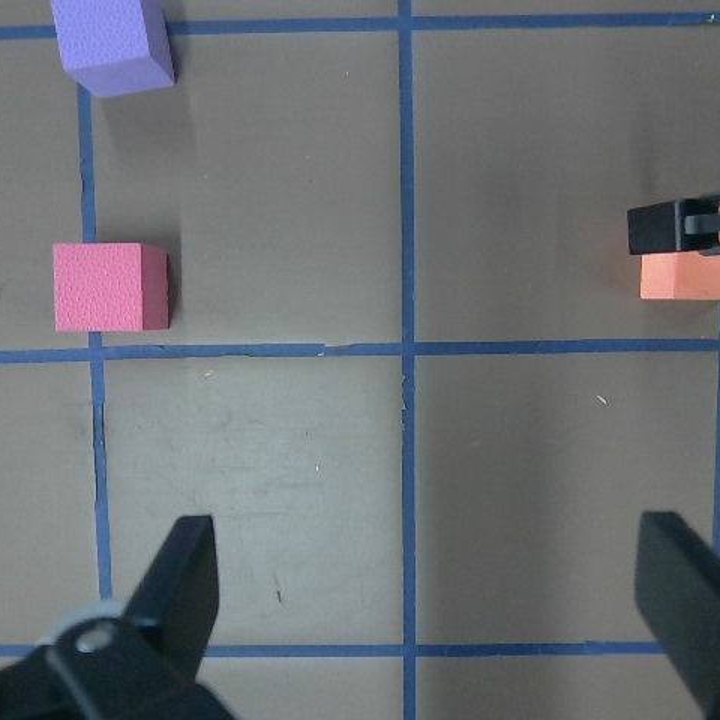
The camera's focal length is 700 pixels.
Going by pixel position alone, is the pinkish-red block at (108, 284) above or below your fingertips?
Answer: above
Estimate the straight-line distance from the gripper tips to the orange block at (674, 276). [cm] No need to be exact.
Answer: 37 centimetres
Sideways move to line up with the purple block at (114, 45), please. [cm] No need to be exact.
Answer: left by 19 centimetres
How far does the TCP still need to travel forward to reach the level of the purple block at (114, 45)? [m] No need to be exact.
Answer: 0.33 metres
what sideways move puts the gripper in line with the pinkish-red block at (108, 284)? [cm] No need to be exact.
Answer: left by 20 centimetres
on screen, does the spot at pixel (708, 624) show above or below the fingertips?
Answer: below
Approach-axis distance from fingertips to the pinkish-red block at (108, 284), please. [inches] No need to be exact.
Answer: 13 inches
